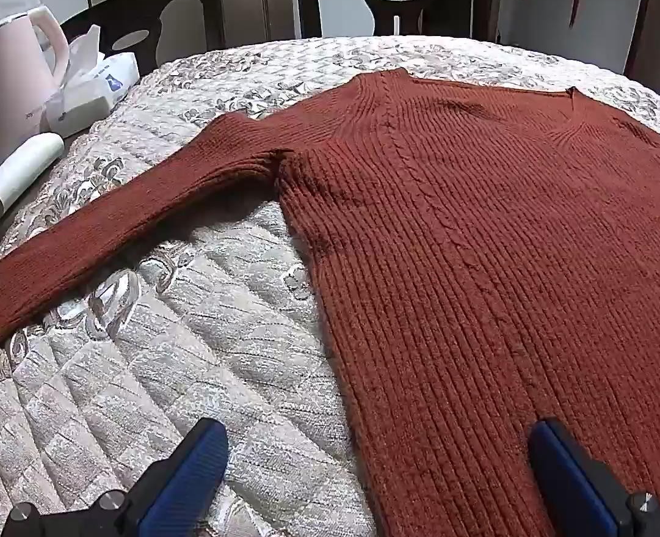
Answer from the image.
- Give the pixel coordinates of a rust-red ribbed sweater.
- x=534, y=260
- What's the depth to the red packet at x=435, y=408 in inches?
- Red packet not visible.
- Locate the quilted table cover with one point.
- x=168, y=352
